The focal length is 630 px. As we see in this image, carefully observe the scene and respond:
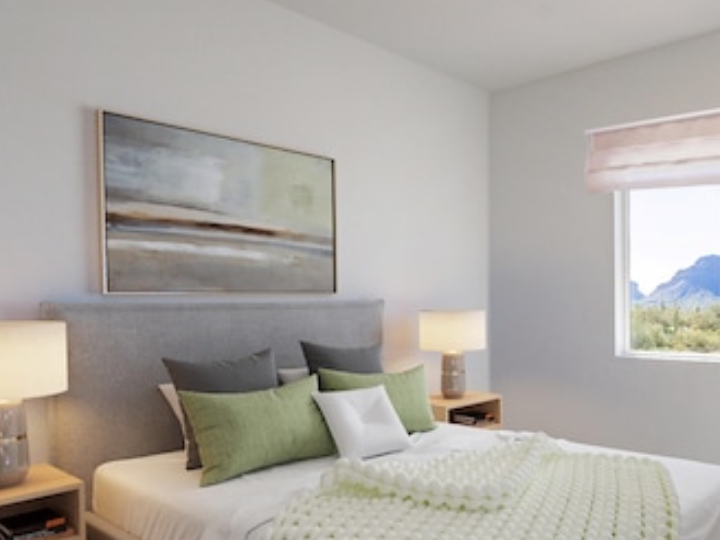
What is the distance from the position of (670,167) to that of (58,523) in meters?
3.46

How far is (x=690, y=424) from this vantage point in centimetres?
346

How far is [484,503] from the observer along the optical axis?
1.70 metres

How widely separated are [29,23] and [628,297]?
3397 mm

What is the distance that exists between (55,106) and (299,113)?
1169 millimetres

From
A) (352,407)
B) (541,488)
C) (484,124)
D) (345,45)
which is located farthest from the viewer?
(484,124)

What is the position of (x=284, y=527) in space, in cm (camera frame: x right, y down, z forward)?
(-19, 70, 174)

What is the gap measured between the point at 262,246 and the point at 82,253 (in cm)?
80

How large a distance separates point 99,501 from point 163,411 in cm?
45

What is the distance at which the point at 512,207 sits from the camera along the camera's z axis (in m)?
4.47

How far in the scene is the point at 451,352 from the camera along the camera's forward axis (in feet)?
12.4

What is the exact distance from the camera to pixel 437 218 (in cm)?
427

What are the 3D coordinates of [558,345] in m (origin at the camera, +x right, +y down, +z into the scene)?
(1.37, 0.52, 4.16)

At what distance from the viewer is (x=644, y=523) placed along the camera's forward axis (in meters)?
1.58

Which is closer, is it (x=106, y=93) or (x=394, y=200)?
(x=106, y=93)

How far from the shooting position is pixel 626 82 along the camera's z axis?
12.5ft

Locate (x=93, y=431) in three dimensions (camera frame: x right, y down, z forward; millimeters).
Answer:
(-1030, 655, 2728)

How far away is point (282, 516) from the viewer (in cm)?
181

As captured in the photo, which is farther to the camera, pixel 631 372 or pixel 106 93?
pixel 631 372

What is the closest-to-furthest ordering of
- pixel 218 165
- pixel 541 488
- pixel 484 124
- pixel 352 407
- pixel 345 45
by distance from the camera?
pixel 541 488 < pixel 352 407 < pixel 218 165 < pixel 345 45 < pixel 484 124

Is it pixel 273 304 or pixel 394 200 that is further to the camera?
pixel 394 200

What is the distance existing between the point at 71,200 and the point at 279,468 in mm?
1387

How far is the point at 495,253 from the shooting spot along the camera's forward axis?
4.57 metres
